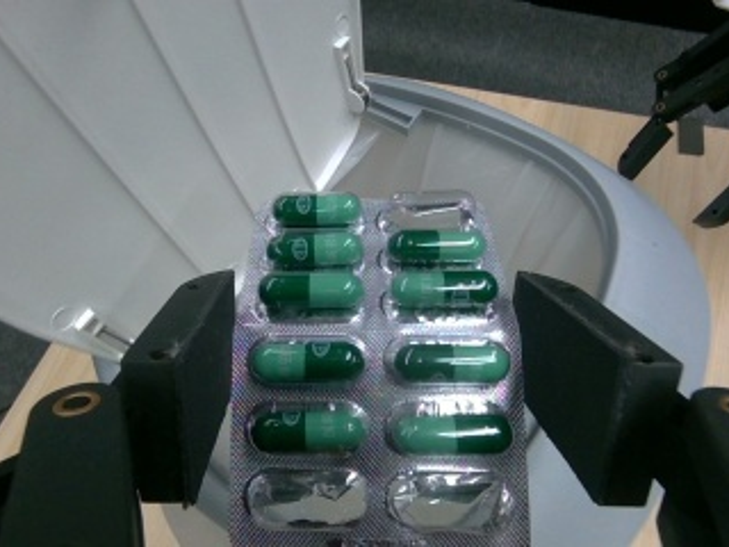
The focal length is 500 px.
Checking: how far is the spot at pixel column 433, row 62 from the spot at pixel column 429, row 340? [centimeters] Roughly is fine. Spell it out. one hundred sixty-three centimetres
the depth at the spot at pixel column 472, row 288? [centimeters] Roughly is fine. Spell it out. nine centimetres
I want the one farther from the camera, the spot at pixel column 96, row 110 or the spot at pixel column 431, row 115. the spot at pixel column 431, row 115
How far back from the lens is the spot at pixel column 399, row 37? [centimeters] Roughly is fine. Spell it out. one hundred sixty-three centimetres
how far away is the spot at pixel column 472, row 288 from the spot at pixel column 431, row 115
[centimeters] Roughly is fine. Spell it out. fifteen centimetres
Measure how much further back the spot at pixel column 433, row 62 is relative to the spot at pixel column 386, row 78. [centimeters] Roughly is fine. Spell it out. one hundred thirty-four centimetres
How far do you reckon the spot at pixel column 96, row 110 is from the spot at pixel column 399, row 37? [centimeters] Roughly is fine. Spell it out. one hundred sixty-eight centimetres
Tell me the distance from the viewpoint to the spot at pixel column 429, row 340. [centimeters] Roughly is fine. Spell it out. nine centimetres
